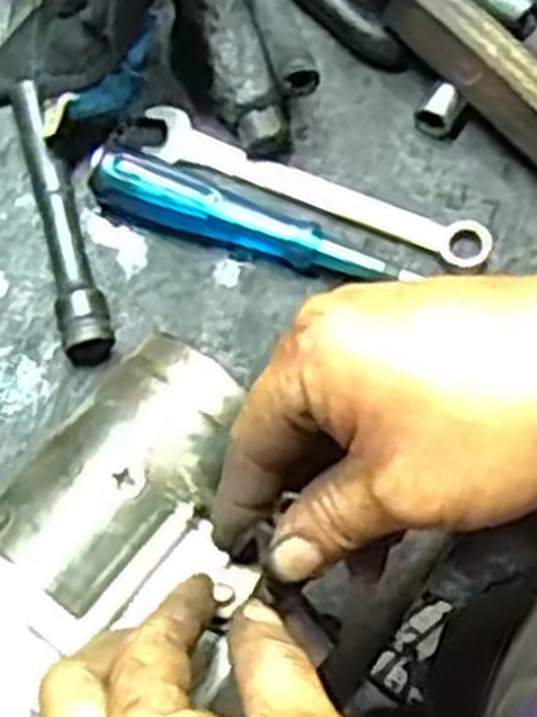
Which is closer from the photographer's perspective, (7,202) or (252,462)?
(252,462)

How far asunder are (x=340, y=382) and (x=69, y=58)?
0.231 metres

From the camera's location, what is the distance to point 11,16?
1.710ft

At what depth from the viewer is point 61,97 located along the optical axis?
0.473 meters

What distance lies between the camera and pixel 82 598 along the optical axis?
0.386 metres

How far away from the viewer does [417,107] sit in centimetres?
52.5

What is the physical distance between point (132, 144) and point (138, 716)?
296 millimetres

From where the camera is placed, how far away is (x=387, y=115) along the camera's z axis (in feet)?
1.723

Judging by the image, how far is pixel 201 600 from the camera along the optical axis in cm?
35.2

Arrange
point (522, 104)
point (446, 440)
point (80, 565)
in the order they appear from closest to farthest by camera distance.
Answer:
point (446, 440), point (80, 565), point (522, 104)

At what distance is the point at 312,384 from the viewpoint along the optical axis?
321 millimetres

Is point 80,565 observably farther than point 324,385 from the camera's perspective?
Yes

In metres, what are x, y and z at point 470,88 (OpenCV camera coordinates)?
(0.090, -0.120, 0.502)

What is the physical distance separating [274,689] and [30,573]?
0.110m

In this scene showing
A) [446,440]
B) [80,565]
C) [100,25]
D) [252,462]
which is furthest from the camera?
[100,25]

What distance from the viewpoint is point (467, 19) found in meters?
0.489

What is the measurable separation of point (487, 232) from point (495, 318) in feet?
0.647

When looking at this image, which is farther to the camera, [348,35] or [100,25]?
[348,35]

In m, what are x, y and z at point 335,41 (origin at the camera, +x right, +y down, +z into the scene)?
(0.031, -0.149, 0.526)

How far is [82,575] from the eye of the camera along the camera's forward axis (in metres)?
0.388

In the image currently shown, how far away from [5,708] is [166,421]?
0.383 feet

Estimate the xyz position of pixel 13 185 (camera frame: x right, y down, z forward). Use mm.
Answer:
(-118, -80, 502)

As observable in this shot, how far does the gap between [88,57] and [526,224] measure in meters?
0.212
